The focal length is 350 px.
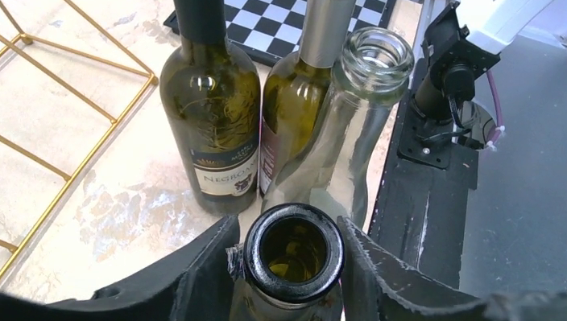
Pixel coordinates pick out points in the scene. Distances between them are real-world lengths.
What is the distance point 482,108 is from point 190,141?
0.448 m

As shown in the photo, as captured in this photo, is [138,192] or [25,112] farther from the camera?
[25,112]

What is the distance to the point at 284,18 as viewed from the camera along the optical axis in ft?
1.829

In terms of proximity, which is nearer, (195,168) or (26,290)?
(195,168)

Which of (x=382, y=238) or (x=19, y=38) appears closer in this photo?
(x=382, y=238)

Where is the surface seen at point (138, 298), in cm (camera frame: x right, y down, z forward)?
(-2.8, 2.7, 6.8)

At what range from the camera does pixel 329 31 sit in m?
0.206

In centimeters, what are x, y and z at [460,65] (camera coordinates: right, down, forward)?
(20.3, -10.9, 38.5)

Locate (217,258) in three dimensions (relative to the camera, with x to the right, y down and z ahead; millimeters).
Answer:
(-21, 31, 110)

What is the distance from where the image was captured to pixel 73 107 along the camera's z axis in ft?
1.524

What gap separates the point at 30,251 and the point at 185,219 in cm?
15.6

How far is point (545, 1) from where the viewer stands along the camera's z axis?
12.60 inches

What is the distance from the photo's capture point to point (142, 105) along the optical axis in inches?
18.69

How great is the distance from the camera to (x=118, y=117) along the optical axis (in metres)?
0.446

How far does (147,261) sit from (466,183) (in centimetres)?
40.1

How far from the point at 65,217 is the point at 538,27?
814mm

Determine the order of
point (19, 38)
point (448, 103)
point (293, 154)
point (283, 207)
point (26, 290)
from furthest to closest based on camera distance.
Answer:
point (19, 38)
point (448, 103)
point (26, 290)
point (293, 154)
point (283, 207)

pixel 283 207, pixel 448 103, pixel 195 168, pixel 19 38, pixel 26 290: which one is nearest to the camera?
pixel 283 207

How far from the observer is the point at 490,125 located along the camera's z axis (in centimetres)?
49.3

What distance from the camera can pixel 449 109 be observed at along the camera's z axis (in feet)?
1.499

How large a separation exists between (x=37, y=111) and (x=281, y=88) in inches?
14.59

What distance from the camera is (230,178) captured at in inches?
12.61

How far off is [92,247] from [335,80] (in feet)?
1.139
